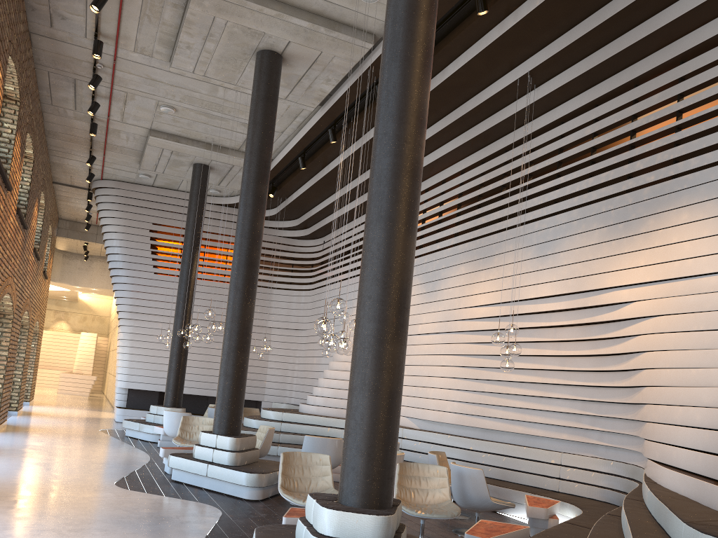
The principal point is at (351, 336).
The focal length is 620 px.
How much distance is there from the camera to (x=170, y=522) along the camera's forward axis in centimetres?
607

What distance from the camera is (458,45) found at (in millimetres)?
7880

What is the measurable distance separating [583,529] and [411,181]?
3769 mm

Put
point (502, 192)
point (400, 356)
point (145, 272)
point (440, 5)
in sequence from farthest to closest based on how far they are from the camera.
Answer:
point (145, 272)
point (502, 192)
point (440, 5)
point (400, 356)

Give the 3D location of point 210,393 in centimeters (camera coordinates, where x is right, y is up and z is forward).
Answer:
(-371, -151, 1626)

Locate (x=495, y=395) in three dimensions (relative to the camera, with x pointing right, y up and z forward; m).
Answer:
(2.09, -0.87, 9.02)

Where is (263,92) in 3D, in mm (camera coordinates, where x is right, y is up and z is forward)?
(-1204, 3335, 8476)

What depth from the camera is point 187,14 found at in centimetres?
788

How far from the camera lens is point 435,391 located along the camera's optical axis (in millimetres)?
10009

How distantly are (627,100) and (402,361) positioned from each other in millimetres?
4942

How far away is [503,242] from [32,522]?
22.0 ft

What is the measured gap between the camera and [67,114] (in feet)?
38.8

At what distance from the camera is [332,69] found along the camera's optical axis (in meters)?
8.90

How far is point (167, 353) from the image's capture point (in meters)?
16.2

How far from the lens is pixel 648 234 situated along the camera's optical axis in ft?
21.3

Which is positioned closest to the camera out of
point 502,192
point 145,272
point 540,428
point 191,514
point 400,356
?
point 400,356

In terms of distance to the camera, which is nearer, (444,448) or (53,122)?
(444,448)

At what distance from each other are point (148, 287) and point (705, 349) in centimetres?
1349

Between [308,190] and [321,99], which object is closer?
[321,99]

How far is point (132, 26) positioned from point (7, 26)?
177 cm

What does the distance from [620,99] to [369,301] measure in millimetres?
4940

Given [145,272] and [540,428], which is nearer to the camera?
[540,428]

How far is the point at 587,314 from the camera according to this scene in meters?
7.31
